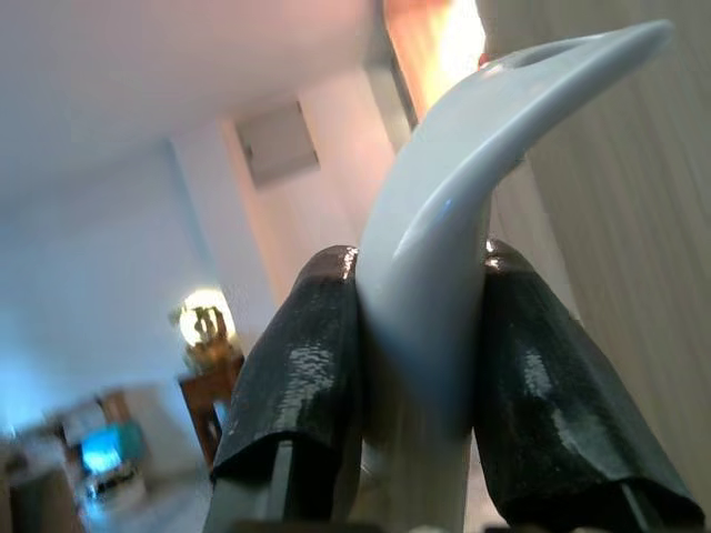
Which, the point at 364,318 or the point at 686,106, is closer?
the point at 364,318

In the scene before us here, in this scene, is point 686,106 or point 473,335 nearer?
point 473,335

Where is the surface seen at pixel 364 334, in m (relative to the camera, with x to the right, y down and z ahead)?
(0.001, 0.011, 0.068)

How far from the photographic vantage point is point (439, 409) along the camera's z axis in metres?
0.070

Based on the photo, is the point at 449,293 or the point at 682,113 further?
the point at 682,113

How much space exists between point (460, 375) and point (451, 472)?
2.1 cm

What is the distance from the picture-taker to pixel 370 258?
0.227ft

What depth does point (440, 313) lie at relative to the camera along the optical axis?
0.209 feet

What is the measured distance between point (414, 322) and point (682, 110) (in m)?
0.863

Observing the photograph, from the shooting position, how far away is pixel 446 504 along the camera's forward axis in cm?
8.0

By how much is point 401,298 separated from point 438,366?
12 millimetres

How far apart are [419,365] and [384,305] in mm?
10

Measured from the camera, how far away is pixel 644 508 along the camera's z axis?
0.082 meters

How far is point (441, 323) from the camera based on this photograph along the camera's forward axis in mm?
64

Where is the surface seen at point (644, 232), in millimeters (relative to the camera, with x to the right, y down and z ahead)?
(466, -42, 725)

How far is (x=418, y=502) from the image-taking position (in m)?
0.078

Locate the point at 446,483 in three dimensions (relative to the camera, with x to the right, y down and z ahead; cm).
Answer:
(1.6, 3.9, 7.8)

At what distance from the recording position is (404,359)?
0.066 meters

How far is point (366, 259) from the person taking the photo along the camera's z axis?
0.231ft
